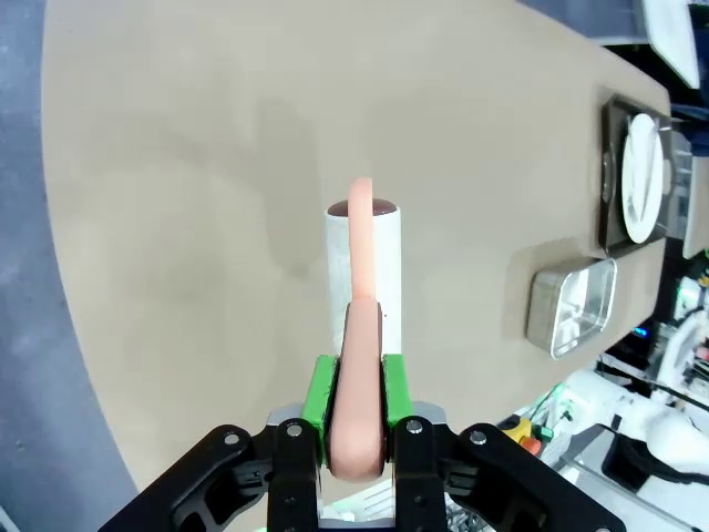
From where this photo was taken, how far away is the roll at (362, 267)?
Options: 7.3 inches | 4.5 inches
7.3 inches
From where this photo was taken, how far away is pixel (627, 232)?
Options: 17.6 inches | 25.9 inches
25.9 inches
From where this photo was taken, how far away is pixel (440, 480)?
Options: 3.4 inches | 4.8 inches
3.4 inches
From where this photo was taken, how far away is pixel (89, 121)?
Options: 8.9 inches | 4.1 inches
8.9 inches
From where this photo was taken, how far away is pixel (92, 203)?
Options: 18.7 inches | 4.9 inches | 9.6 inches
9.6 inches
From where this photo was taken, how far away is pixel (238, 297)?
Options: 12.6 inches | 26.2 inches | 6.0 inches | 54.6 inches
12.6 inches
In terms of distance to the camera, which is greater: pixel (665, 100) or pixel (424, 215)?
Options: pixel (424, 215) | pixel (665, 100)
pixel (665, 100)
